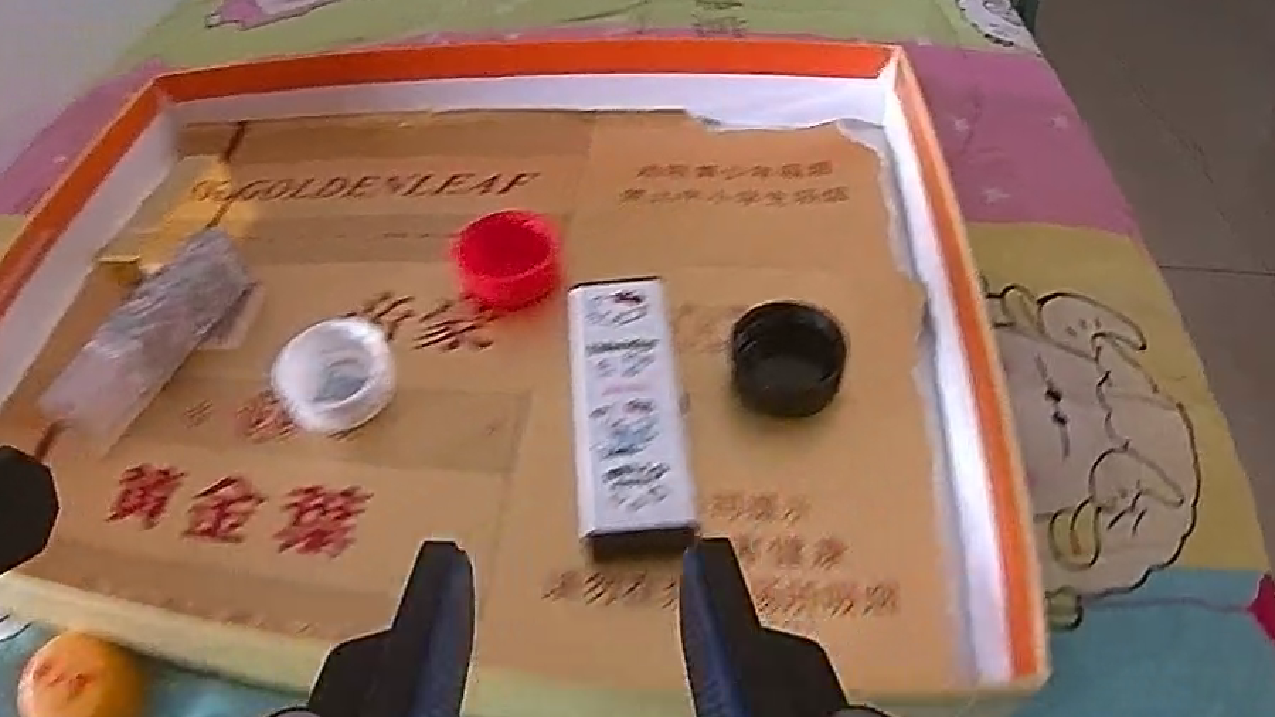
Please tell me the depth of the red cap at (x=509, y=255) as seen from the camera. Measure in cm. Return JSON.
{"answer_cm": 25.7}
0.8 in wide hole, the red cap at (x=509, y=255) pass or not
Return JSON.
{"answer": false}
